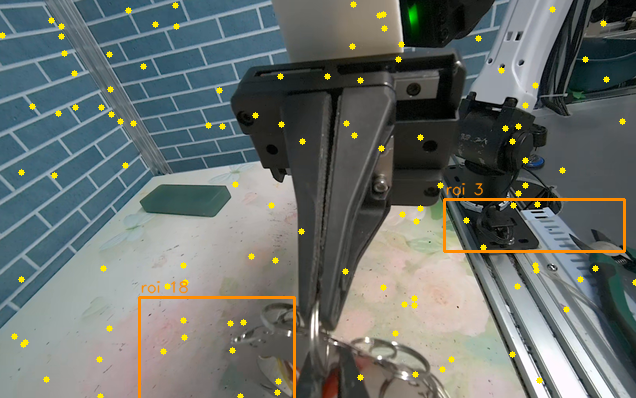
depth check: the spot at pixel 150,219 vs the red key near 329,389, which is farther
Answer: spot at pixel 150,219
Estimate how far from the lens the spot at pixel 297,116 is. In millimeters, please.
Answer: 107
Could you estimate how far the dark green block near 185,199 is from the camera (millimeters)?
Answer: 558
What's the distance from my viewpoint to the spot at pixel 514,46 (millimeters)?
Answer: 278
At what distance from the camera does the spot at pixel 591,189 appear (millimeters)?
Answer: 382
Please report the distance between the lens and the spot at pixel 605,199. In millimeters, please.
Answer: 363
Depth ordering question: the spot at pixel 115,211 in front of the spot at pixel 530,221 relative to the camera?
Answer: No.
